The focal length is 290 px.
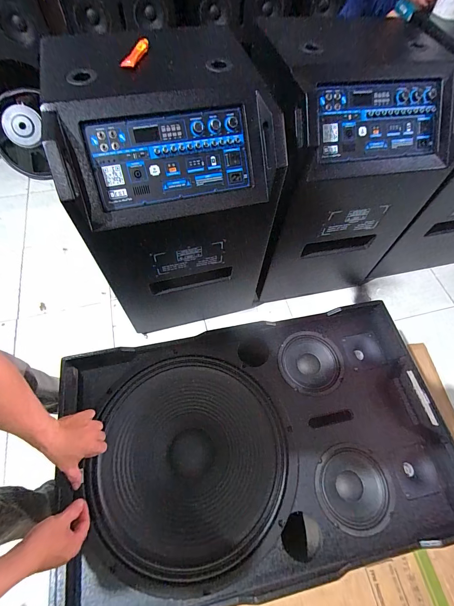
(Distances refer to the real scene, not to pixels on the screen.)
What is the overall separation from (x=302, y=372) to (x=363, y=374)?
0.15 m

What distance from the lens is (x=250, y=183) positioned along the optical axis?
2.543 ft

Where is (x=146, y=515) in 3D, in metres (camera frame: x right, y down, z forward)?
(-0.162, 0.426, 0.589)

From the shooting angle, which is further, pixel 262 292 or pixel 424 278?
pixel 424 278

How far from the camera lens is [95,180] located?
2.239 feet

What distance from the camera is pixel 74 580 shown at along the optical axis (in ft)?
1.72

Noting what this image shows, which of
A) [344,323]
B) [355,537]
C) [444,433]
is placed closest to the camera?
[355,537]

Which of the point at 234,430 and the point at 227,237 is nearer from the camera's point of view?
the point at 234,430

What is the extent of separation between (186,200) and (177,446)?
58.7cm

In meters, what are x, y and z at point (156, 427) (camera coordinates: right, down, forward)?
(-0.162, 0.287, 0.677)

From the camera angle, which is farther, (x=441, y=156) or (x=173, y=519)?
(x=441, y=156)

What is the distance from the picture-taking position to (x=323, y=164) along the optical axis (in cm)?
79.5

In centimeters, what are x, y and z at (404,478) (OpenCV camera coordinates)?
(37.6, 37.1, 62.2)

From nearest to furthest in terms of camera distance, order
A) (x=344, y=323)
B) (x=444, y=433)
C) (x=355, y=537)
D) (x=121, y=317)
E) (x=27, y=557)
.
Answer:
(x=27, y=557)
(x=355, y=537)
(x=444, y=433)
(x=344, y=323)
(x=121, y=317)

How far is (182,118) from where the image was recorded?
2.230 ft

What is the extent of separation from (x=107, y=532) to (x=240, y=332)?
483mm

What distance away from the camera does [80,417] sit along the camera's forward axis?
1.908ft

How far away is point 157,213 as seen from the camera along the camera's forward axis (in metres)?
0.73

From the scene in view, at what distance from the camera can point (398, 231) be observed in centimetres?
108.6

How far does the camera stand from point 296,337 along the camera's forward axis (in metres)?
0.76

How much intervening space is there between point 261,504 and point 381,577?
2.290ft

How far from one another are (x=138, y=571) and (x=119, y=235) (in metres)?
0.70

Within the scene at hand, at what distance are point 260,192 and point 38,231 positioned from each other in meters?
1.24
